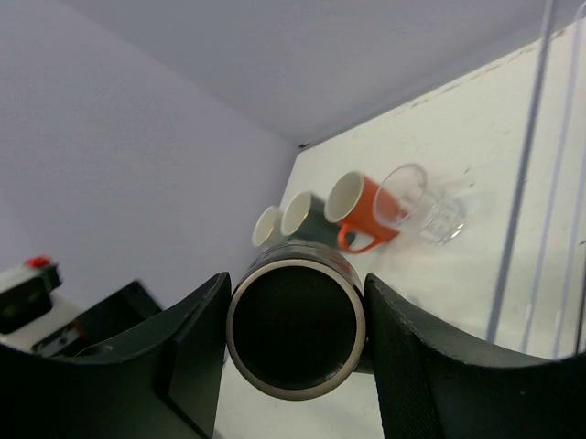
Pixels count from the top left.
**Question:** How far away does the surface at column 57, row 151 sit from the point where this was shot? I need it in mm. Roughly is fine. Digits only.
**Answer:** 740

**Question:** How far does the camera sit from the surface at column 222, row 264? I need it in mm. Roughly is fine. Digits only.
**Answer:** 907

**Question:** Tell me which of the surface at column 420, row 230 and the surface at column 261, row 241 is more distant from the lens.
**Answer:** surface at column 261, row 241

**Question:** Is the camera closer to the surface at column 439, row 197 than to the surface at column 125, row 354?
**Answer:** no

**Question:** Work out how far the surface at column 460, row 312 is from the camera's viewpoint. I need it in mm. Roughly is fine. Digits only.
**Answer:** 409

